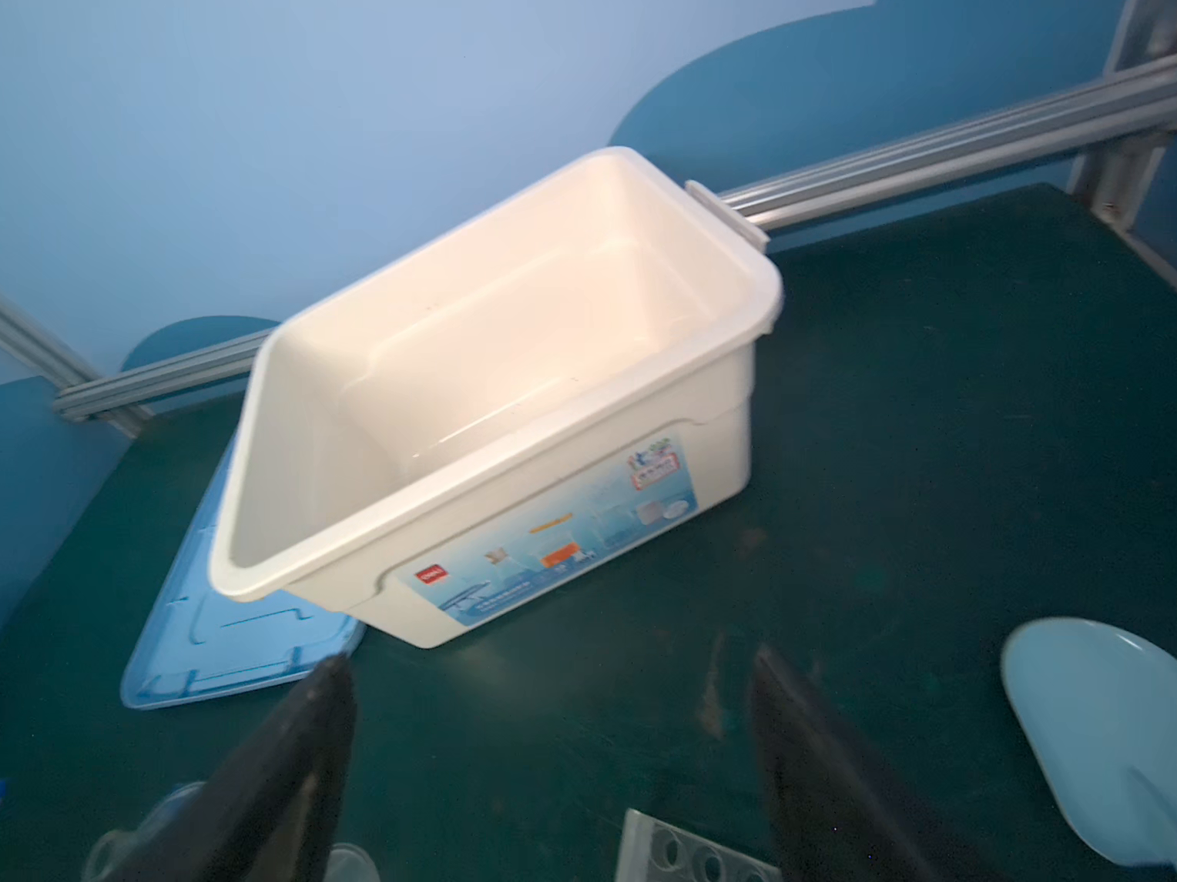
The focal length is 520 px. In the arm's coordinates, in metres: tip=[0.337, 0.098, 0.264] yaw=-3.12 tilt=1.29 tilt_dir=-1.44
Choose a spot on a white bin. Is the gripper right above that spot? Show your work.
White bin: pixel (718, 452)
Spot straight below the gripper: (710, 841)
Offset right in the image ~ 0.053 m
Offset up in the image ~ 0.166 m
Image right, in the arm's axes = (cos(yaw), sin(yaw)) = (cos(-3.12), sin(-3.12)) = (-1.000, -0.022)
Image up, in the arm's axes = (-sin(yaw), cos(yaw)) = (0.022, -1.000)
Move = offset right * image right + offset up * image up = 0.053 * (-1.000, -0.022) + 0.166 * (0.022, -1.000) = (-0.049, -0.167) m
Goal = tip + move = (0.337, 0.098) + (-0.049, -0.167) = (0.288, -0.069) m
Distance to move = sqrt((-0.049)**2 + (-0.167)**2) = 0.174 m
Lined up (within 0.02 m)? 0.174 >= 0.02, so no
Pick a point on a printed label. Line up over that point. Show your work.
Printed label: pixel (549, 551)
Spot straight below the gripper: (710, 841)
Offset right in the image ~ -0.063 m
Offset up in the image ~ 0.134 m
Image right, in the arm's axes = (cos(yaw), sin(yaw)) = (cos(-3.12), sin(-3.12)) = (-1.000, -0.022)
Image up, in the arm's axes = (-sin(yaw), cos(yaw)) = (0.022, -1.000)
Move = offset right * image right + offset up * image up = -0.063 * (-1.000, -0.022) + 0.134 * (0.022, -1.000) = (0.066, -0.133) m
Goal = tip + move = (0.337, 0.098) + (0.066, -0.133) = (0.403, -0.035) m
Distance to move = sqrt(0.066**2 + (-0.133)**2) = 0.148 m
Lined up already (within 0.02 m)? 0.148 >= 0.02, so no
